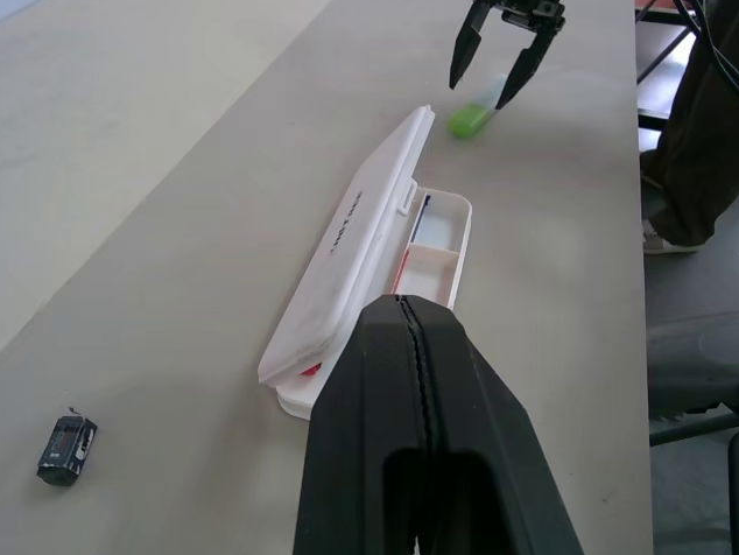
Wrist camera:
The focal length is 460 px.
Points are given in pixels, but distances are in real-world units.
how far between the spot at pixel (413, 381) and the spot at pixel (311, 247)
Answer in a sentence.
As the crow flies, the spot at pixel (413, 381) to the spot at pixel (311, 247) is 28.8 centimeters.

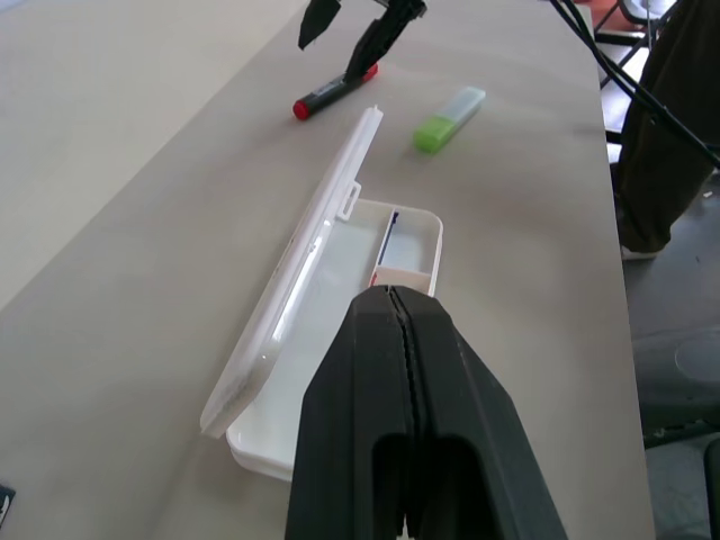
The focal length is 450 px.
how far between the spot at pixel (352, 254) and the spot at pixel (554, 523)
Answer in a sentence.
As the crow flies, the spot at pixel (352, 254) to the spot at pixel (554, 523) is 28.3 centimeters.

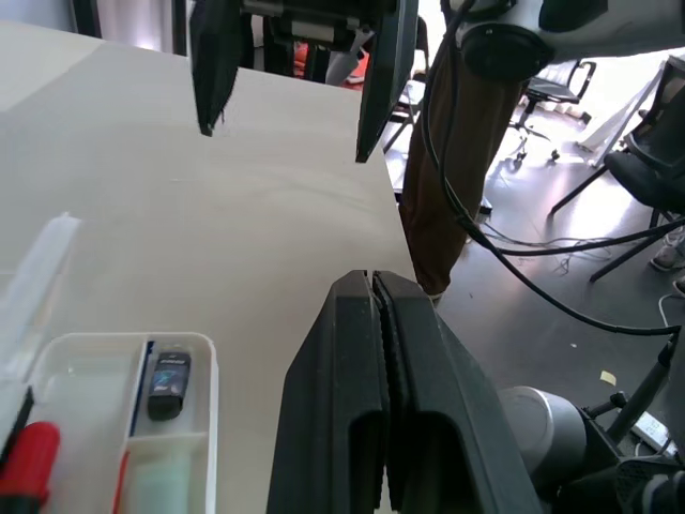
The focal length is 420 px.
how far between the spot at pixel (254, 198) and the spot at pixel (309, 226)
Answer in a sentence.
As the crow flies, the spot at pixel (254, 198) to the spot at pixel (309, 226) is 6.1 centimeters.

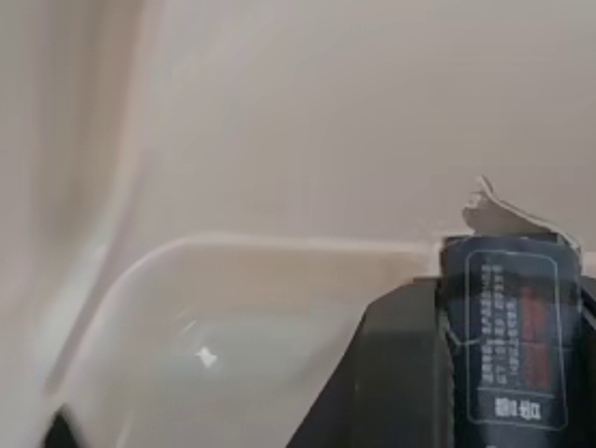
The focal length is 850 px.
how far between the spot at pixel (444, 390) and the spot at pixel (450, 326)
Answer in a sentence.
As the crow flies, the spot at pixel (444, 390) to the spot at pixel (450, 326) is 1.3 centimeters.

